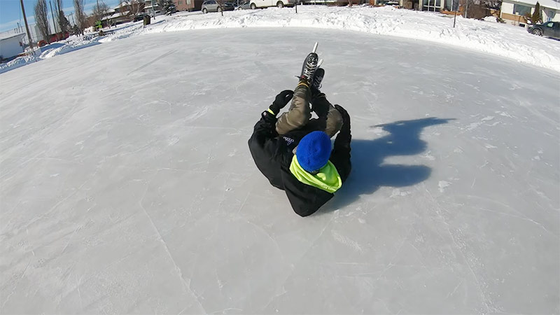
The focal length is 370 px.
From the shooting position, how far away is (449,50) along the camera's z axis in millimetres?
7035

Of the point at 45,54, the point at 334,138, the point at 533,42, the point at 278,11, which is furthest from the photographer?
the point at 278,11

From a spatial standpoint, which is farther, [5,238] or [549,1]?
[549,1]

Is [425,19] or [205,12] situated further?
[205,12]

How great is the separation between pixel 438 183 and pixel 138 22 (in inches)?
1174

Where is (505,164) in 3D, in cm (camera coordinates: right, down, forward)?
(167, 5, 277)

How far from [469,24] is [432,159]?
9.84 metres

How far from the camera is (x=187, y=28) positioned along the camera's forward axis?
1359 cm

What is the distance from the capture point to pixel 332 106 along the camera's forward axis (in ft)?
8.68

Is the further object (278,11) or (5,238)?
(278,11)

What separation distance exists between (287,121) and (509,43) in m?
6.67

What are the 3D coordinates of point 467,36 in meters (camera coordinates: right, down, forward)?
(3.92, -2.54, 7.80)

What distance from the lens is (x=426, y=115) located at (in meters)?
3.61

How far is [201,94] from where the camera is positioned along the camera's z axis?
14.9 feet

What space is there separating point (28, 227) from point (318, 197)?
190 centimetres

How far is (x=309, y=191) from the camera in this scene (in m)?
2.08

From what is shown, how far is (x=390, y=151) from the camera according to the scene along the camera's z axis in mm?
2914

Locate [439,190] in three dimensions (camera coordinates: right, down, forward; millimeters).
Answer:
(1053, 219, 2451)

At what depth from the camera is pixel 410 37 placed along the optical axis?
28.2 feet

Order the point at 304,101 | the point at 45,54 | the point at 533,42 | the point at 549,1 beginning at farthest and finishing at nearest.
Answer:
the point at 549,1 → the point at 45,54 → the point at 533,42 → the point at 304,101

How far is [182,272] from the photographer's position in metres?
1.94

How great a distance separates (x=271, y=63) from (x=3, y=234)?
435 cm

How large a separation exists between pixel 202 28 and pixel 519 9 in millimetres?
23776
